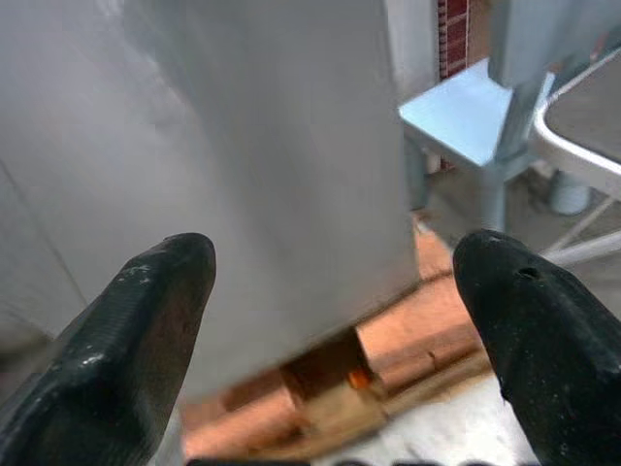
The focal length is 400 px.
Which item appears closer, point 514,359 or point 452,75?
point 514,359

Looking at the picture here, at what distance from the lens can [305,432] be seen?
0.744m

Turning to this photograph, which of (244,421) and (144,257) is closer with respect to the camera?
(144,257)

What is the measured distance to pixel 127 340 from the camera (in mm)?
60

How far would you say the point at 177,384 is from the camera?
8.0cm

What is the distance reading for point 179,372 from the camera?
8.1 centimetres

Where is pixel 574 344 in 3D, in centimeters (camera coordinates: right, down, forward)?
(4.1, 1.7, 6.2)

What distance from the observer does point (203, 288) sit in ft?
0.309

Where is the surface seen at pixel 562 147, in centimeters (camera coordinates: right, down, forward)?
(30.6, -10.9, 47.9)

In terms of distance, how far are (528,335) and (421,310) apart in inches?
23.94

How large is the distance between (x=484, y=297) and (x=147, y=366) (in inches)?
2.75

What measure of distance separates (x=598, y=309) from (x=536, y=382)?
0.056 ft

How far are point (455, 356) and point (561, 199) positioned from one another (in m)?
0.452

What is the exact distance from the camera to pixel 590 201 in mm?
870

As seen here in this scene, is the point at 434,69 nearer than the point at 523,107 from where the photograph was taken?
No

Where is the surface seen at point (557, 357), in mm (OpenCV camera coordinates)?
(41, 20, 66)

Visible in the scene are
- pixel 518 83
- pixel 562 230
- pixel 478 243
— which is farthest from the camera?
pixel 562 230

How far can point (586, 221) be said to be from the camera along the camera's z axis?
33.84 inches

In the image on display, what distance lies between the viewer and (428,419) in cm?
74.3

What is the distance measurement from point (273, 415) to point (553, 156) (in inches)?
23.14

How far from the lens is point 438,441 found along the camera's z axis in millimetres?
718

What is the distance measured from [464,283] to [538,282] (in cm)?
2.7

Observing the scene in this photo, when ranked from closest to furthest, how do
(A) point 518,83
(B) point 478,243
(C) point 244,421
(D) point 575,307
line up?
1. (D) point 575,307
2. (B) point 478,243
3. (A) point 518,83
4. (C) point 244,421
